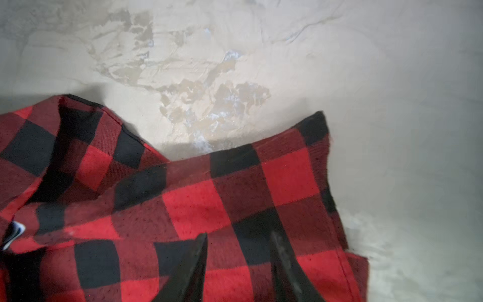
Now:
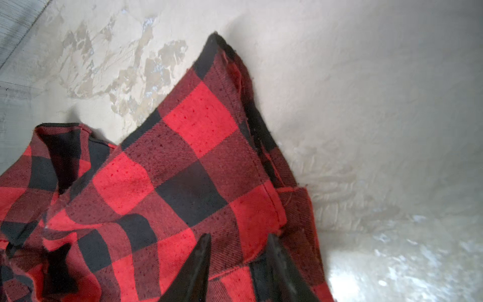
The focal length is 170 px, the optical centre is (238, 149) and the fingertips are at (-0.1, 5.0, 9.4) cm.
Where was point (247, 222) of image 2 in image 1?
[313, 279]
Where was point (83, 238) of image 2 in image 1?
[85, 245]
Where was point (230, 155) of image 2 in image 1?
[307, 213]
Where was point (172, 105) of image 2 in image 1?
[274, 155]
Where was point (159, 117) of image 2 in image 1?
[258, 161]
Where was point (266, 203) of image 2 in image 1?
[336, 269]
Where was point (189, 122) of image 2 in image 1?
[279, 174]
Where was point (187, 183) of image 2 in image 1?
[261, 226]
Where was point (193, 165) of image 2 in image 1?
[268, 210]
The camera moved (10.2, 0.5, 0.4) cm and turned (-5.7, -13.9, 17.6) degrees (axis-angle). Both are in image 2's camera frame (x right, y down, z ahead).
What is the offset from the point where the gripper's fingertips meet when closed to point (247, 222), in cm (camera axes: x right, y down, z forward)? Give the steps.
In image 1: (313, 279)
Lens distortion: small
With the camera's turn undone = (313, 279) rotated by (5.7, 13.9, -17.6) degrees = (401, 237)
Parallax in x = 401 − 247 = 154 px
Pixels from centre = 401 − 238 = 163 px
Depth = (focal length × move right − pixels from centre × move ahead) / parallax = (170 × 10.2 − 163 × 0.4) / 154 = (1734 − 65.2) / 154 = 1668.8 / 154 = 10.8 cm
Right of the camera ≈ 0.6 cm
Down from the camera ≈ 4.4 cm
From the fingertips = (right, down, depth) − fingertips = (0.6, 4.4, 10.8) − (-0.1, 5.0, 9.4) = (0.7, -0.6, 1.4) cm
Between the fingers? no
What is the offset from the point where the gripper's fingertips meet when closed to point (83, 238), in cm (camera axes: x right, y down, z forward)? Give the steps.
In image 1: (85, 245)
Lens distortion: small
With the camera's turn undone = (85, 245) rotated by (5.7, 13.9, -17.6) degrees = (178, 241)
Parallax in x = 178 − 83 = 95 px
Pixels from centre = 178 − 238 = -60 px
Depth = (focal length × move right − pixels from centre × move ahead) / parallax = (170 × 10.2 − (-60) × 0.4) / 95 = (1734 − (-24)) / 95 = 1758 / 95 = 18.5 cm
Right of the camera ≈ -16.9 cm
Down from the camera ≈ 9.1 cm
From the fingertips = (right, down, depth) − fingertips = (-16.9, 9.1, 18.5) − (-0.1, 5.0, 9.4) = (-16.8, 4.1, 9.1) cm
Between the fingers? no
